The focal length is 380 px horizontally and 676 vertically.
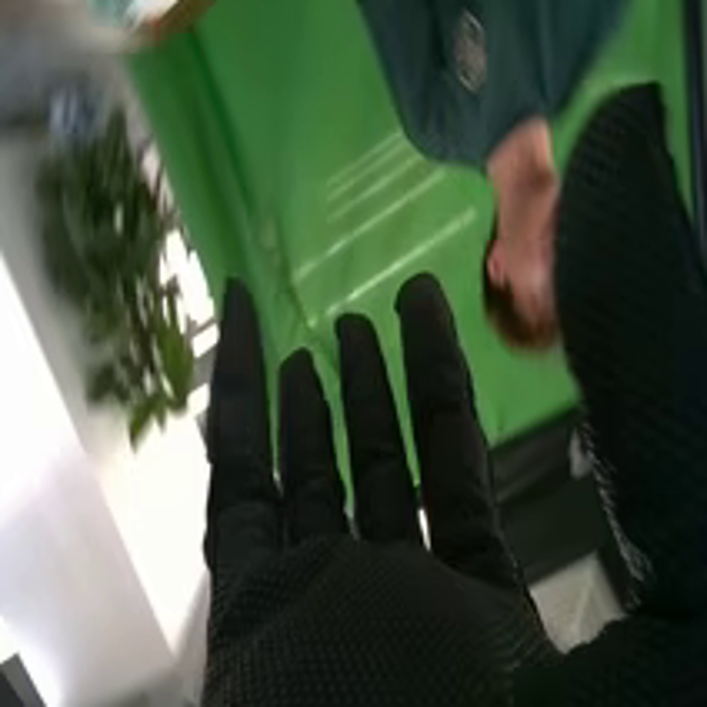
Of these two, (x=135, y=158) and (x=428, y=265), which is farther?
(x=135, y=158)

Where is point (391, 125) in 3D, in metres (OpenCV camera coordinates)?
(0.135, -0.452, 1.315)

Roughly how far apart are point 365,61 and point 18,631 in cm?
341.9

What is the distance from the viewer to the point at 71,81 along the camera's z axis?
258.4 cm

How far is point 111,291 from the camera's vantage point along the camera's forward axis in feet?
8.759

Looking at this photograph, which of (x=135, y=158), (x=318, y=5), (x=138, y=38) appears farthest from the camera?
(x=135, y=158)

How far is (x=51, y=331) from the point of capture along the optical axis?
8.233 feet

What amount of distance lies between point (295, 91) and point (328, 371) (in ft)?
1.921

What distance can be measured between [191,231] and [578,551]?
2.582 m

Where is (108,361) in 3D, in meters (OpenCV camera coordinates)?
(-1.863, 0.035, 2.861)

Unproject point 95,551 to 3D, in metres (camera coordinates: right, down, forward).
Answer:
(-1.882, 0.813, 2.749)

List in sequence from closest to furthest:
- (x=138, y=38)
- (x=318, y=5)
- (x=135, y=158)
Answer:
(x=138, y=38)
(x=318, y=5)
(x=135, y=158)

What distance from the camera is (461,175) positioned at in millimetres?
1363

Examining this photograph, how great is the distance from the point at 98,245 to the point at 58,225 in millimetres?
298

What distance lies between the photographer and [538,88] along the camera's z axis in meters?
0.696

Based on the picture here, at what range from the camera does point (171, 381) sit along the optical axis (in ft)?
9.880

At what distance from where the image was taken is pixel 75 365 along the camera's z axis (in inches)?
103.31

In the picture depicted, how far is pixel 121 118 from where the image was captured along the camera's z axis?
8.661ft

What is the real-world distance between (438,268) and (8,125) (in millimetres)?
2822

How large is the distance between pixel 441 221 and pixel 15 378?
9.140ft

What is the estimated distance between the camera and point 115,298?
105.84 inches

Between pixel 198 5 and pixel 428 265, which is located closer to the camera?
pixel 198 5
